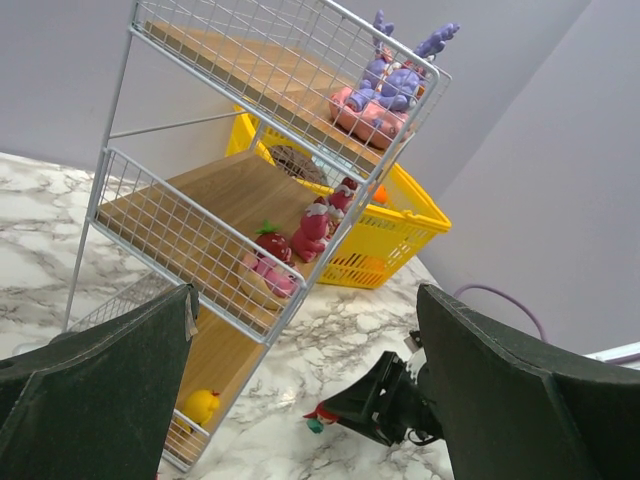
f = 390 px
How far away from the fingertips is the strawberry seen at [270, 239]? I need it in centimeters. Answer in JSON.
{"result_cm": 20.4}
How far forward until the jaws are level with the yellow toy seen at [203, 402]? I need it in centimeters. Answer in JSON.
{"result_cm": 6.8}
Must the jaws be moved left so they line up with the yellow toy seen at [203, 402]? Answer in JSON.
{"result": true}
